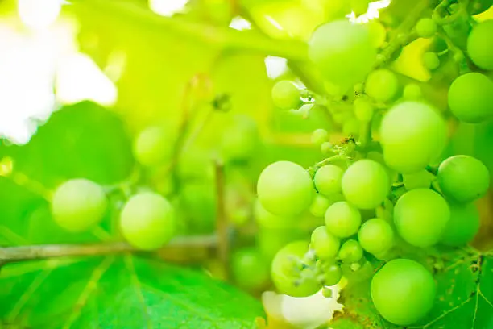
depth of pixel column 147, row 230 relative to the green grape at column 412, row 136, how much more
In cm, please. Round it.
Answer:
about 6 centimeters
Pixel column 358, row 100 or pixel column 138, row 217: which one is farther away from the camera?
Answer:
pixel column 138, row 217
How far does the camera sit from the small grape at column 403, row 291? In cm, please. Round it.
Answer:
about 18 centimeters
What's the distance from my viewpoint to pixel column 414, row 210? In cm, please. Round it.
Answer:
about 18 centimeters
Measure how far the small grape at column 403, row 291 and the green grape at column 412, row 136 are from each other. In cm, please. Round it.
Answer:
about 3 centimeters
